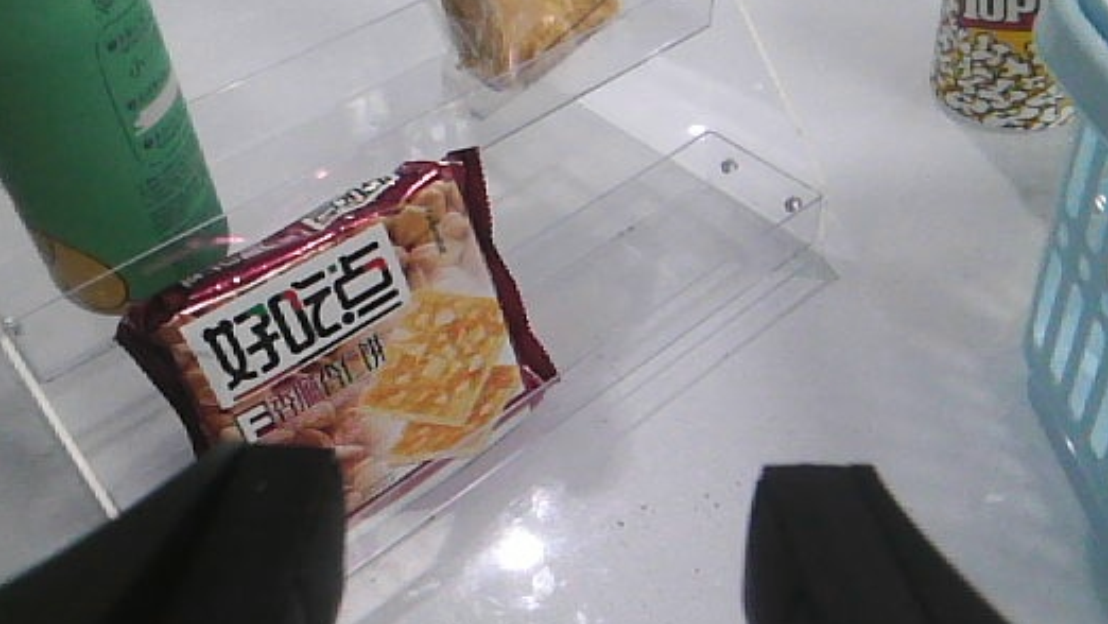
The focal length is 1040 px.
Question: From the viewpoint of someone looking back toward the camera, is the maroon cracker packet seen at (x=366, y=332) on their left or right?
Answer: Right

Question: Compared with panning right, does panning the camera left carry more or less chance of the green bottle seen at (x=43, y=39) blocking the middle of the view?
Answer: More

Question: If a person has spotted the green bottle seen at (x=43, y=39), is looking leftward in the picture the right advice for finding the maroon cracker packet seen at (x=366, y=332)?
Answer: No

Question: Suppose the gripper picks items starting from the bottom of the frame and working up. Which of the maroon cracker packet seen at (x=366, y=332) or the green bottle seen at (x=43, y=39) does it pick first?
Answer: The maroon cracker packet

